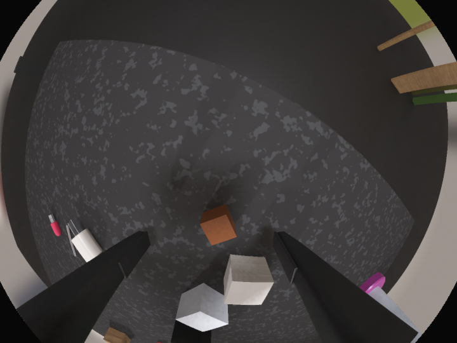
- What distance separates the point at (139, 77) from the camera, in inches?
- 4.0 inches
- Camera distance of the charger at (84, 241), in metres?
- 0.106 metres
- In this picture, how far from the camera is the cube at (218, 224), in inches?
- 4.1 inches
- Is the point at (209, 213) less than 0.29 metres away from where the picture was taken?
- Yes
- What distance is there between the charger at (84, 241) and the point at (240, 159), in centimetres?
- 18.3 centimetres
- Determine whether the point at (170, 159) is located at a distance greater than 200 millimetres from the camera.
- No
